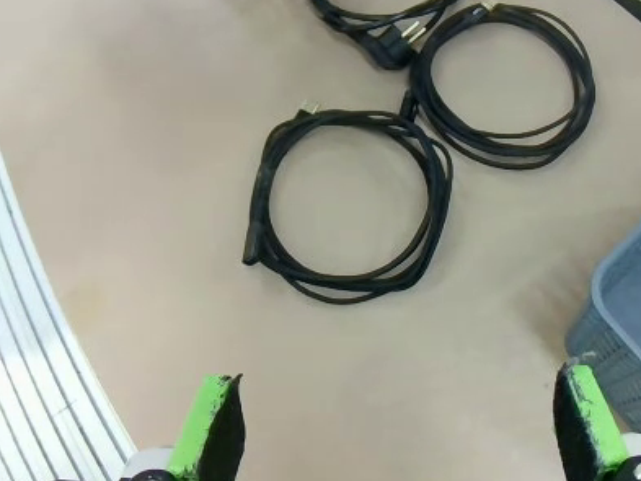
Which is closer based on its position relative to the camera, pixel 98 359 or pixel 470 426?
pixel 470 426

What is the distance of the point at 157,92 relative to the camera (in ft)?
1.819

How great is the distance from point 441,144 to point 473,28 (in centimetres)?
14.7

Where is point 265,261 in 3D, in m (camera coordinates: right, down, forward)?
(-0.044, 0.017, 0.460)

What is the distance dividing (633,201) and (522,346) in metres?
0.156

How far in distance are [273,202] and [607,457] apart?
1.346 ft

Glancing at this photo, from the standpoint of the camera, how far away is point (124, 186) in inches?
20.49

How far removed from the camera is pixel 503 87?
49.2cm

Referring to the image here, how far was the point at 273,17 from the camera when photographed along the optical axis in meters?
0.567

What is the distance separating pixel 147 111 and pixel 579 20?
0.431 m

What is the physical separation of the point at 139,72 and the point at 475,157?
346 millimetres

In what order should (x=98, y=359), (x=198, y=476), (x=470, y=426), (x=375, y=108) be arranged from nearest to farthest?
(x=198, y=476) → (x=470, y=426) → (x=98, y=359) → (x=375, y=108)

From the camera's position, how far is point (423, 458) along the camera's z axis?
0.394 m

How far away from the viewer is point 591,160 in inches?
17.83

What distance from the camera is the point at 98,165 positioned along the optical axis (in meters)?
0.535

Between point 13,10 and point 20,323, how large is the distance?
1.291 ft

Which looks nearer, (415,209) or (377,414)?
(377,414)

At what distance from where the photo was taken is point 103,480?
55.9cm

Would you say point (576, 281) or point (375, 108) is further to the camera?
point (375, 108)

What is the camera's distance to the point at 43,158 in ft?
1.810

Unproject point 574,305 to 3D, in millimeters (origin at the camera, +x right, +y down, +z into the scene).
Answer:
(190, 51, 413)

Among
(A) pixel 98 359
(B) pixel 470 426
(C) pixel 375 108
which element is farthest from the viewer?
(C) pixel 375 108

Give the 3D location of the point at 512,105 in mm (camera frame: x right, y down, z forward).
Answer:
(166, -118, 484)
